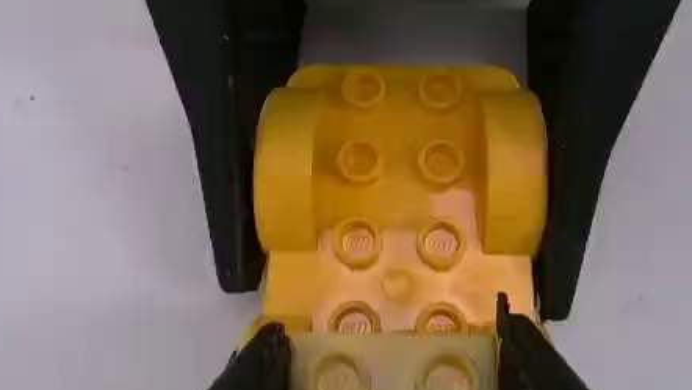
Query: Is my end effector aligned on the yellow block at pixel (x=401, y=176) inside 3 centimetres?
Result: yes
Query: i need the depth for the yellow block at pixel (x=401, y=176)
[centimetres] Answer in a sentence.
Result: That's 12 centimetres.
